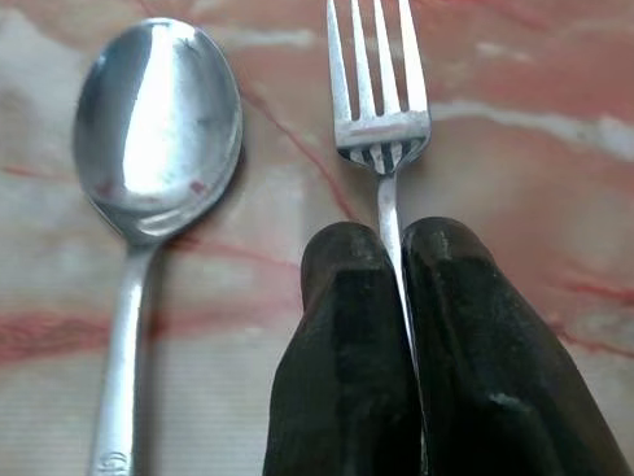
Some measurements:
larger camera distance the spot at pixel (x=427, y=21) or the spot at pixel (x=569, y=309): The spot at pixel (x=427, y=21).
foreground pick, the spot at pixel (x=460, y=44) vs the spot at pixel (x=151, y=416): The spot at pixel (x=151, y=416).
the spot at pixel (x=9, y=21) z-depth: 17 centimeters.
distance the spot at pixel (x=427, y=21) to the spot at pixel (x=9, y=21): 13 centimeters.
